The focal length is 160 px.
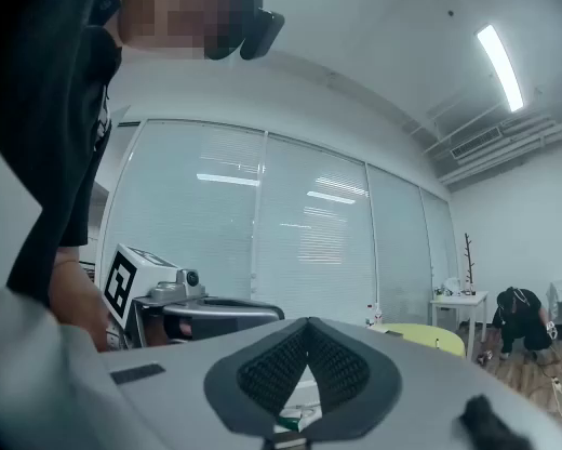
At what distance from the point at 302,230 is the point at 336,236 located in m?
0.325

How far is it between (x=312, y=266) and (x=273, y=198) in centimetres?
62.3

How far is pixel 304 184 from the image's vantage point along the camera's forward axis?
1405 mm

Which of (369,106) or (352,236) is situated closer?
(352,236)

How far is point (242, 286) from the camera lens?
107.4cm

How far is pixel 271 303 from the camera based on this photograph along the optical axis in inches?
43.21

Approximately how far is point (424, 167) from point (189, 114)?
3.413 m

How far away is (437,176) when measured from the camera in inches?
88.19

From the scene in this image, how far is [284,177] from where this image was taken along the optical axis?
1.372 m

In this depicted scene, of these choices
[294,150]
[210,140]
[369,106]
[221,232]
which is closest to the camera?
[221,232]

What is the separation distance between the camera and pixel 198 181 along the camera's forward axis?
3.890 feet

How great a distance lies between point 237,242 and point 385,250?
142.1 cm

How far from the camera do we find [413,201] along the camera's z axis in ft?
5.914

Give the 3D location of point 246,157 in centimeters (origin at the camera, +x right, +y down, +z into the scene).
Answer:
(-29.1, -56.3, 133.2)

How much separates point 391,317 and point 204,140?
2.435 m

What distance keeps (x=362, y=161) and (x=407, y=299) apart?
1682mm

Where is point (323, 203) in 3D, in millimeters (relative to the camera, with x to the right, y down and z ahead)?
(374, -191, 1404)

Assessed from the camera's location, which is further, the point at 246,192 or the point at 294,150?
the point at 294,150

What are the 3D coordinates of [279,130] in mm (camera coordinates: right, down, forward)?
(-36, -914, 1485)

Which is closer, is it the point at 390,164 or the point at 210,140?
the point at 210,140

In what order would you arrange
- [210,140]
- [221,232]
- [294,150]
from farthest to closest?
[294,150] → [210,140] → [221,232]

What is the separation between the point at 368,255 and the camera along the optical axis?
1.387m

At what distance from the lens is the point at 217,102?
140.2 cm
